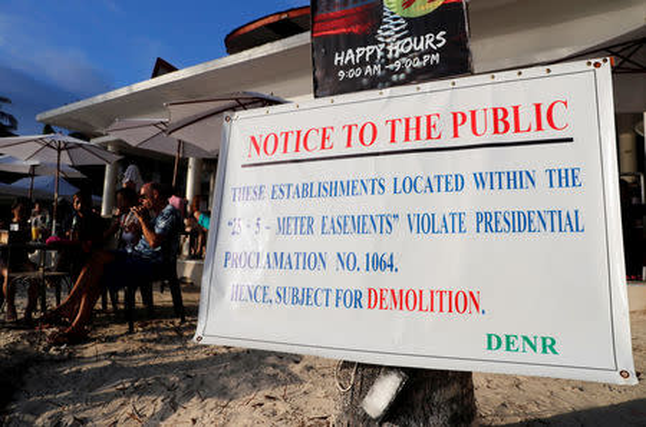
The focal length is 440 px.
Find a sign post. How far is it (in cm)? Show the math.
Location: (429, 228)
Opposite edges: (210, 237), (619, 224)
Size in pixels = sqrt((619 - 210)^2 + (237 - 224)^2) = 409 px
True size: about 148.0 cm
Distance from the camera = focal length * true size / size in pixels = 440 * 148.0 / 409 = 159.2 cm
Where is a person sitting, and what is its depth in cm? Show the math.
Location: (122, 262)
Opposite edges: (50, 341), (172, 207)
Size in pixels = sqrt((172 - 50)^2 + (341 - 207)^2) = 181 px
True size: about 137.9 cm
Distance from the camera = focal length * true size / size in pixels = 440 * 137.9 / 181 = 335.2 cm
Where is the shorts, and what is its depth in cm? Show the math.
Location: (128, 271)
Opposite edges: (101, 278), (161, 264)
Size in pixels = sqrt((161 - 101)^2 + (278 - 264)^2) = 62 px
True size: about 46.6 cm
Distance from the camera = focal length * true size / size in pixels = 440 * 46.6 / 62 = 330.7 cm
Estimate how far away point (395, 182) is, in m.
1.64
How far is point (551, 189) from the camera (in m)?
1.49
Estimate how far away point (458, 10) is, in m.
1.74
